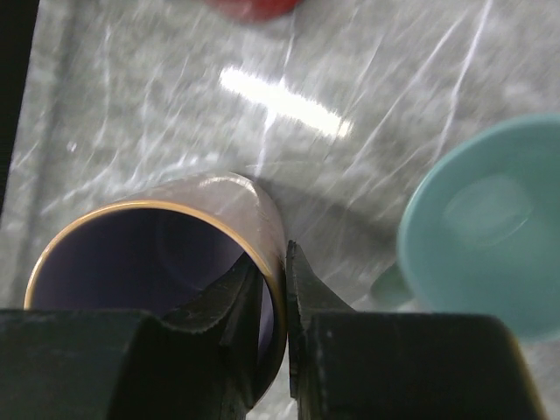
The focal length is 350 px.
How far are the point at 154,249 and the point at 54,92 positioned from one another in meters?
0.172

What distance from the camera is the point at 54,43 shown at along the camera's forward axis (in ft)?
0.809

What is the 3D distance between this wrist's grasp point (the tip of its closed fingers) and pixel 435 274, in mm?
78

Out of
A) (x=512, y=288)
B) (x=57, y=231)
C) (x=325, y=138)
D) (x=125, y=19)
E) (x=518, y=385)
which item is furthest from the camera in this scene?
(x=57, y=231)

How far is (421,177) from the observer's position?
0.640ft

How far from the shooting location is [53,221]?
0.911ft

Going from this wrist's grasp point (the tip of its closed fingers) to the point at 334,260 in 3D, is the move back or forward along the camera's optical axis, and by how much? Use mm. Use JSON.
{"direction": "forward", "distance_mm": 69}

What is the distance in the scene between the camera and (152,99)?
0.764 feet

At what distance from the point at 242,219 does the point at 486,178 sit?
13.4cm

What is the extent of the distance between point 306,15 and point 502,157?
0.427ft

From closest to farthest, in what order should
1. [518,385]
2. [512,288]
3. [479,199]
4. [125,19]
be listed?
[518,385], [512,288], [479,199], [125,19]

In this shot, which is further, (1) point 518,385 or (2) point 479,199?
(2) point 479,199

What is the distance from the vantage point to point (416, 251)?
0.495 ft

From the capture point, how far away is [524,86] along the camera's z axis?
17.4cm

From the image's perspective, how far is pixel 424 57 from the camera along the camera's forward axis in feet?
0.604

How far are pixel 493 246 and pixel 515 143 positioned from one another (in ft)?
0.224

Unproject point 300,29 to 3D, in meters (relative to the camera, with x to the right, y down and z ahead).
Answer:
(0.008, -0.104, 0.199)

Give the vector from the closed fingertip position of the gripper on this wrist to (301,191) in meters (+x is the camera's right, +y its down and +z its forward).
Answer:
(0.015, -0.029, 0.067)

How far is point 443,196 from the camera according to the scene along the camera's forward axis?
17.2 centimetres

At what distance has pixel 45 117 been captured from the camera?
26.1 cm

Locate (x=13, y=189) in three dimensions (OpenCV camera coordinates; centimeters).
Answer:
(-22.7, -1.5, 28.3)

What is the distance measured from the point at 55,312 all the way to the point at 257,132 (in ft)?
0.628

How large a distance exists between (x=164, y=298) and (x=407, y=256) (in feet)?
0.382

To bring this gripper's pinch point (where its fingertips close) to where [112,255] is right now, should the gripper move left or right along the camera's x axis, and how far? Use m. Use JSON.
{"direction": "left", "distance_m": 0.066}

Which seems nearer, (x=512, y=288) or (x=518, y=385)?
(x=518, y=385)

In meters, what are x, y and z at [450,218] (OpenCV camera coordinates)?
(0.091, 0.006, 0.190)
